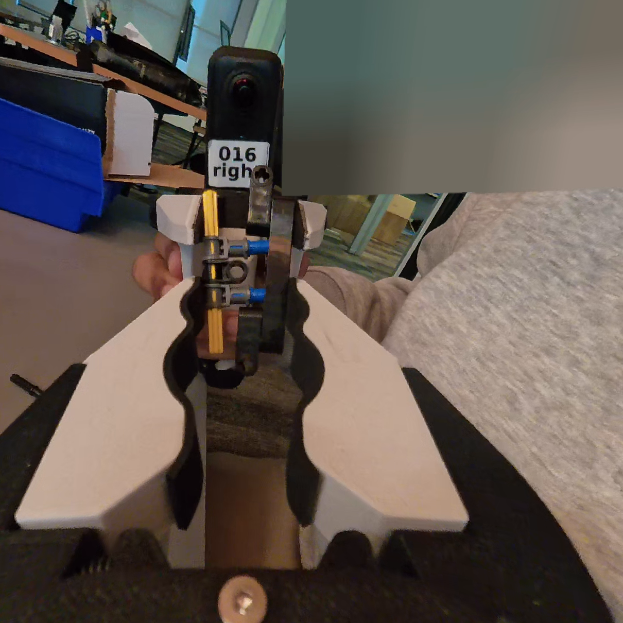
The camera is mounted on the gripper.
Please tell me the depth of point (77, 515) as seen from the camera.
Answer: 5.8 centimeters or so.
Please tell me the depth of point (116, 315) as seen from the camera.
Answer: 31.1 centimeters or so.
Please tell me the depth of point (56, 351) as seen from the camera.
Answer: 24.6 centimeters or so.
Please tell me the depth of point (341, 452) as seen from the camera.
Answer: 7.5 centimeters or so.
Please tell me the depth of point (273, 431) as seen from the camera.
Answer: 101.0 centimeters or so.
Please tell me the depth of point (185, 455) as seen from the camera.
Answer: 7.0 centimeters or so.
